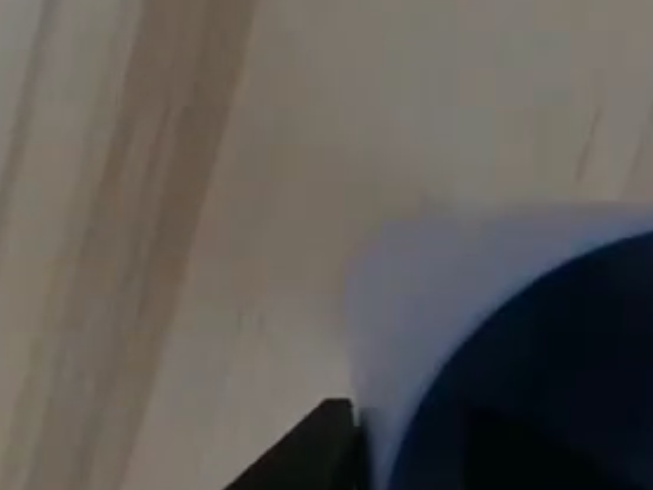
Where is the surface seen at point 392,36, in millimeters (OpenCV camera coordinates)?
(18, -55, 209)

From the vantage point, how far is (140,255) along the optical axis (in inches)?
8.29

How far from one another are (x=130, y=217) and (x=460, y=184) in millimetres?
91

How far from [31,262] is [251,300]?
6.0 cm

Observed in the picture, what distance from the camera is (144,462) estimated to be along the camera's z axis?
21.7 centimetres

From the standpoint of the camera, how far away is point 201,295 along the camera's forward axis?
0.699 feet

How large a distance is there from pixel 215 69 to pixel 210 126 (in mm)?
15

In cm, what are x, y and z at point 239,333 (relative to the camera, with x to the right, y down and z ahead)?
(-2.4, 2.5, 21.5)

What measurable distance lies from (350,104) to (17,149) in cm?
8.9

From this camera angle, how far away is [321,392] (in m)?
0.219

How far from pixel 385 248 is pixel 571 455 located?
128mm

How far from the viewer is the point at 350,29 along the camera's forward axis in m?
0.208

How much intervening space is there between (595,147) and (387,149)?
5.9 cm

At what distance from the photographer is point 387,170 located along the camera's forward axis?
21.3cm

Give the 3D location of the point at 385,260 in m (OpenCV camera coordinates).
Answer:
(0.016, 0.004, 0.205)

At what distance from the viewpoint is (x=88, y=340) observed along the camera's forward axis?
212mm

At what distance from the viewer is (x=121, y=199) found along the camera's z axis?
0.684 feet

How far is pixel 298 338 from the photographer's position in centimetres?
21.6
